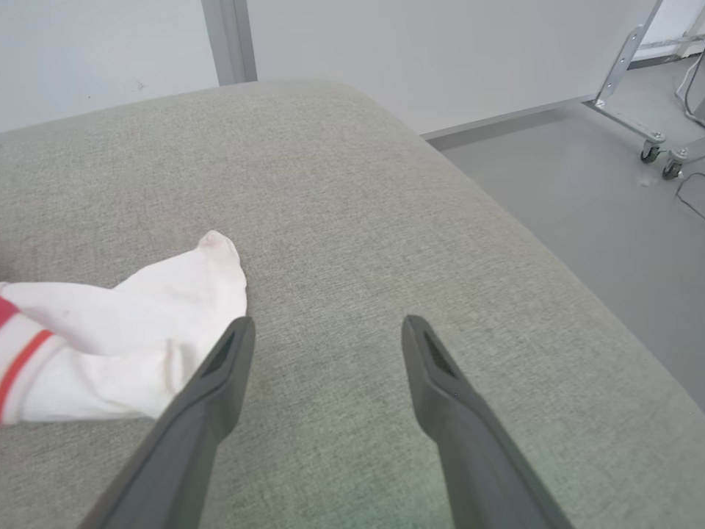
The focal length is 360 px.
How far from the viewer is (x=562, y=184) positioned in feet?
2.930

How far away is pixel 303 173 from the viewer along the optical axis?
25.4 cm

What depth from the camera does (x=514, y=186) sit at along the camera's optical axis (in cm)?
87.8

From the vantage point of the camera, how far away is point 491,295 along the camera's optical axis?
0.682 ft

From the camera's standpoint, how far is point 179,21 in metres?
0.421

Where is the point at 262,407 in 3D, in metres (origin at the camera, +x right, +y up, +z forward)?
(-0.038, -0.061, 0.151)

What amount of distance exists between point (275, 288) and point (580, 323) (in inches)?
6.60

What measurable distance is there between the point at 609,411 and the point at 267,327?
0.543 feet

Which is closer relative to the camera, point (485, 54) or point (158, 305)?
point (158, 305)

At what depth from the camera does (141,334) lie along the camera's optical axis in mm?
152

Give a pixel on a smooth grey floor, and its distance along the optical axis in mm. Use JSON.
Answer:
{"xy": [584, 169], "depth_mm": 941}

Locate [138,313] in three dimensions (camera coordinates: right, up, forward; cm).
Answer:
(-9.8, -2.2, 15.6)

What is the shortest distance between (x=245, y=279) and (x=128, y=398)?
0.247 feet

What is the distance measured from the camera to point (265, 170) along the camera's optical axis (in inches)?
9.85

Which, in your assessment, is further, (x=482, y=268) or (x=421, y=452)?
(x=482, y=268)

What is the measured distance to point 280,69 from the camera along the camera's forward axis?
570 millimetres

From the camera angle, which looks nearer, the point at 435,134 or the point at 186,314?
the point at 186,314

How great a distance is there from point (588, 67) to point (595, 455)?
3.530 feet

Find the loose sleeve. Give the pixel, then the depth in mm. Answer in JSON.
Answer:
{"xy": [143, 331], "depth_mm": 153}
